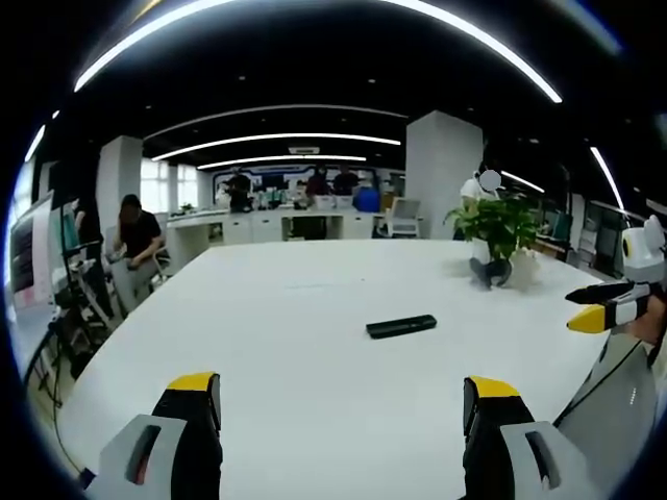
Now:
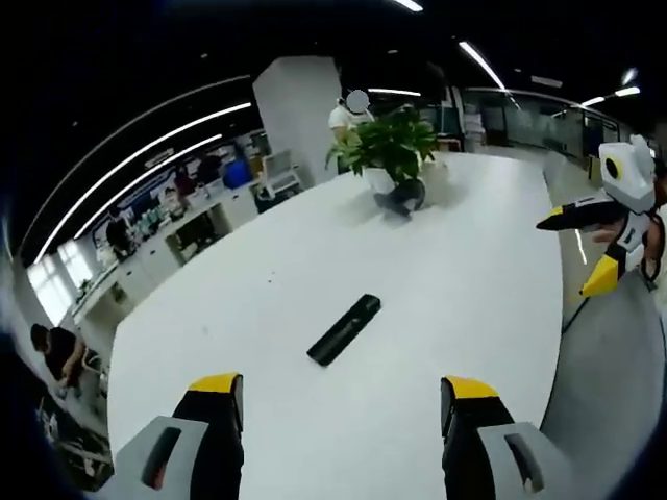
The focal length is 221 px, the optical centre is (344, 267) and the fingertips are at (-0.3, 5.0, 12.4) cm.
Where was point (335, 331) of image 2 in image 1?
[394, 324]
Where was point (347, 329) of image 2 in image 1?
[404, 327]
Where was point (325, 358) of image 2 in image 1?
[379, 335]
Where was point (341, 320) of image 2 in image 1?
[401, 320]
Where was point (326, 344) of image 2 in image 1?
[383, 327]
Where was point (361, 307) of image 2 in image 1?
[419, 320]
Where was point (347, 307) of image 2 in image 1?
[410, 316]
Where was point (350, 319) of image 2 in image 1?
[409, 323]
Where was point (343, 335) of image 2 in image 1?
[399, 329]
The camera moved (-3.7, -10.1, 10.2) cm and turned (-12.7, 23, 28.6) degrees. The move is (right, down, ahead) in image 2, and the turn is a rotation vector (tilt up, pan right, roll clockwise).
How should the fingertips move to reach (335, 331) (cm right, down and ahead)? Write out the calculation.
Same point in image 1: (394, 324)
Lens distortion: small
Without the rotation = (394, 324) rotated by (12.7, -23, -28.6) degrees = (316, 267)
Shift in y = 267 − 331 = -64 px
Pixels from centre = 267 − 267 = 0 px
Depth = (focal length × move down − pixels from centre × move ahead) / shift = (221 × (-10.1) − 0 × 10.2) / (-64) = (-2232.1 − 0) / (-64) = -2232.1 / (-64) = 34.9 cm
Right of the camera ≈ -1.4 cm
Down from the camera ≈ 10.4 cm
Offset = (right, down, depth) − fingertips = (-1.4, 10.4, 34.9) − (-0.3, 5.0, 12.4) = (-1.1, 5.4, 22.5) cm
Is that point where the fingertips would close? no
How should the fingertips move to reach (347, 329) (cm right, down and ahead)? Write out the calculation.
Same point in image 1: (404, 327)
Lens distortion: small
Without the rotation = (404, 327) rotated by (12.7, -23, -28.6) degrees = (325, 264)
Shift in y = 264 − 329 = -65 px
Pixels from centre = 264 − 267 = -3 px
Depth = (focal length × move down − pixels from centre × move ahead) / shift = (221 × (-10.1) − (-3) × 10.2) / (-65) = (-2232.1 − (-30.6)) / (-65) = -2201.5 / (-65) = 33.9 cm
Right of the camera ≈ 0.5 cm
Down from the camera ≈ 9.7 cm
Offset = (right, down, depth) − fingertips = (0.5, 9.7, 33.9) − (-0.3, 5.0, 12.4) = (0.8, 4.7, 21.5) cm
Is that point where the fingertips would close? no
